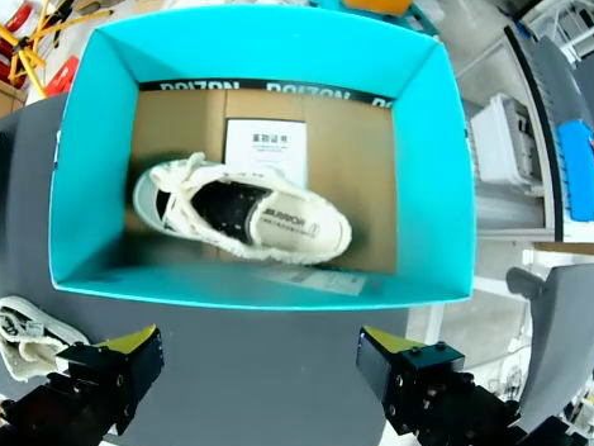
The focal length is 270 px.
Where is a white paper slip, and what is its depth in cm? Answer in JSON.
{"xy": [256, 143], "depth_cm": 34.4}
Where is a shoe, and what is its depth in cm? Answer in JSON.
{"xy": [256, 216], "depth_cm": 25.7}
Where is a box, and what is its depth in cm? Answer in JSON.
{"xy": [141, 55], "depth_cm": 25.2}
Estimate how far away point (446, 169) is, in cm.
23.3
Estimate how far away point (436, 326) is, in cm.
42.4
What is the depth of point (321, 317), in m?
0.350
